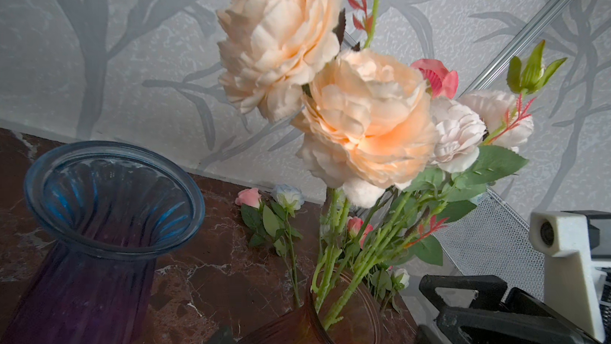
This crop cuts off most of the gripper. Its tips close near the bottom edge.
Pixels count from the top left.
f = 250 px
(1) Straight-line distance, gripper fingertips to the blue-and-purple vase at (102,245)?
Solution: ~14.9 cm
